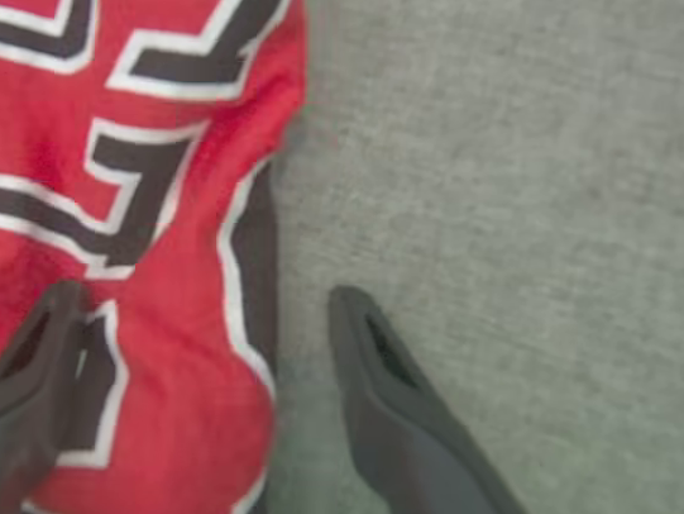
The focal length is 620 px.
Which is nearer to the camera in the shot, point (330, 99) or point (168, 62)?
point (168, 62)

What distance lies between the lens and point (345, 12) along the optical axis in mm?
115

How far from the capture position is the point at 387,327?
0.319 ft

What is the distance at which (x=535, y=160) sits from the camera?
108 millimetres

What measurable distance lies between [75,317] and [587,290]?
0.078 metres

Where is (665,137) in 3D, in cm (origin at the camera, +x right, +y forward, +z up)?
(4.9, 10.8, 1.8)

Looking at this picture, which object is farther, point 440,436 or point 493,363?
point 493,363

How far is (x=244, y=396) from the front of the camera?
0.088 meters

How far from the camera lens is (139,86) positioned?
0.087 m

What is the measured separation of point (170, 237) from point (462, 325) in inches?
1.88

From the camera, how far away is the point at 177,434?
0.280ft

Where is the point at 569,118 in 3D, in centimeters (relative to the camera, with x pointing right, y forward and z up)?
(3.5, 10.9, 2.2)

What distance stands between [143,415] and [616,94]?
9.0 centimetres

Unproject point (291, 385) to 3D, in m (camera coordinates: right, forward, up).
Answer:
(-0.009, 0.102, -0.021)

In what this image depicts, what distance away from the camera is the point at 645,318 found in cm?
10.2

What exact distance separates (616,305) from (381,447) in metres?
0.044

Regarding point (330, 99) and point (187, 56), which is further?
point (330, 99)

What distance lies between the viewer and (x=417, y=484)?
75mm

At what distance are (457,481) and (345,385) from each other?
0.022 metres

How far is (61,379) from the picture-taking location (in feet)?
0.263

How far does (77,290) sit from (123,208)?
0.015m
